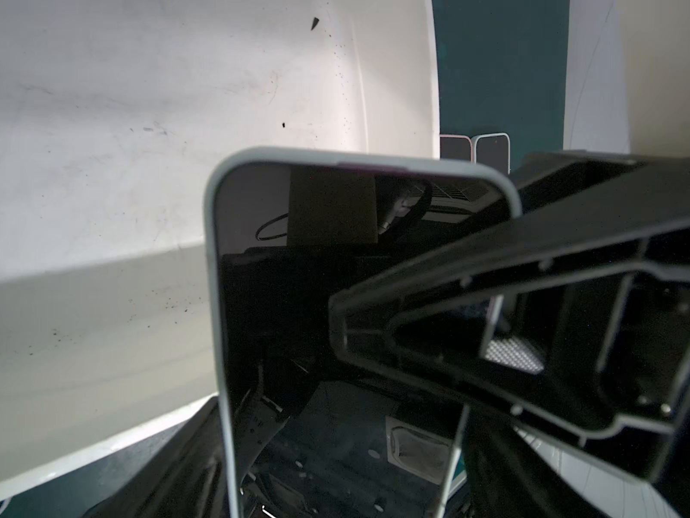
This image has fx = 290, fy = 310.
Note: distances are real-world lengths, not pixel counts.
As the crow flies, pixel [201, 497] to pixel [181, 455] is 2.0 cm.
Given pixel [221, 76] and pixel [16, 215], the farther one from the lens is pixel [221, 76].
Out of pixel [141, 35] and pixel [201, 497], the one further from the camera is pixel [141, 35].
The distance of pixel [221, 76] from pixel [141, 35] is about 4.5 cm.
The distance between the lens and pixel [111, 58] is 16.3 cm.
